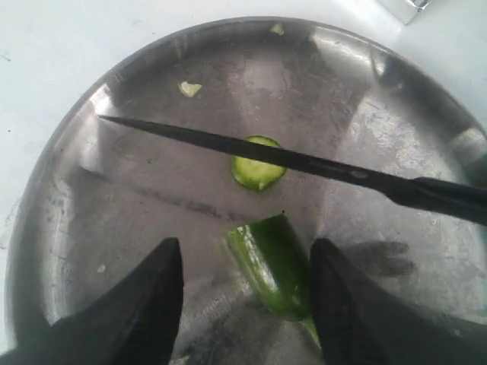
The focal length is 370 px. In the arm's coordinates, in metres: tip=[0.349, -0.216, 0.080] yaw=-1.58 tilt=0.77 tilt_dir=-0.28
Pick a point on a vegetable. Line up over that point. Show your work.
Vegetable: at (274, 262)
Spot straight below the gripper: (215, 280)
Offset right in the image ~ 0.019 m
Offset up in the image ~ 0.005 m
Image right, in the arm's axes = (cos(yaw), sin(yaw)) = (cos(-1.58), sin(-1.58)) = (-0.009, -1.000)
Image up, in the arm's axes = (-sin(yaw), cos(yaw)) = (1.000, -0.009)
Move = offset right * image right + offset up * image up = 0.019 * (-0.009, -1.000) + 0.005 * (1.000, -0.009) = (0.005, -0.019) m
New position = tip + move = (0.349, -0.216) + (0.005, -0.019) = (0.354, -0.235) m
Length of the move = sqrt(0.005**2 + (-0.019)**2) = 0.01965 m
Lined up before moving (within 0.02 m)? 0.01965 < 0.02, so yes
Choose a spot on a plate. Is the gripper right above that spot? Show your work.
Plate: at (76, 198)
Spot straight below the gripper: (215, 280)
Offset right in the image ~ -0.063 m
Offset up in the image ~ 0.034 m
Image right, in the arm's axes = (cos(yaw), sin(yaw)) = (cos(-1.58), sin(-1.58)) = (-0.009, -1.000)
Image up, in the arm's axes = (-sin(yaw), cos(yaw)) = (1.000, -0.009)
Move = offset right * image right + offset up * image up = -0.063 * (-0.009, -1.000) + 0.034 * (1.000, -0.009) = (0.035, 0.063) m
New position = tip + move = (0.349, -0.216) + (0.035, 0.063) = (0.384, -0.153) m
Length of the move = sqrt(0.035**2 + 0.063**2) = 0.072 m
Lined up (within 0.02 m)? 0.072 >= 0.02, so no
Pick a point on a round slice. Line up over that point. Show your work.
Round slice: at (257, 164)
Spot straight below the gripper: (215, 280)
Offset right in the image ~ 0.018 m
Offset up in the image ~ 0.054 m
Image right, in the arm's axes = (cos(yaw), sin(yaw)) = (cos(-1.58), sin(-1.58)) = (-0.009, -1.000)
Image up, in the arm's axes = (-sin(yaw), cos(yaw)) = (1.000, -0.009)
Move = offset right * image right + offset up * image up = 0.018 * (-0.009, -1.000) + 0.054 * (1.000, -0.009) = (0.054, -0.018) m
New position = tip + move = (0.349, -0.216) + (0.054, -0.018) = (0.403, -0.234) m
Length of the move = sqrt(0.054**2 + (-0.018)**2) = 0.057 m
Lined up before moving (within 0.02 m)? 0.057 >= 0.02, so no
